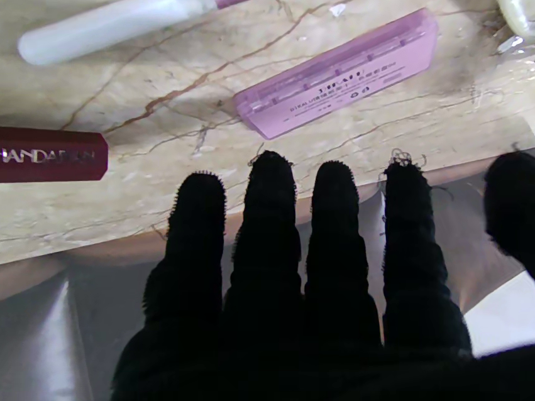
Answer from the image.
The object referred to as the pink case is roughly 0.122 m long.
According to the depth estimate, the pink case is 0.197 m from the camera.
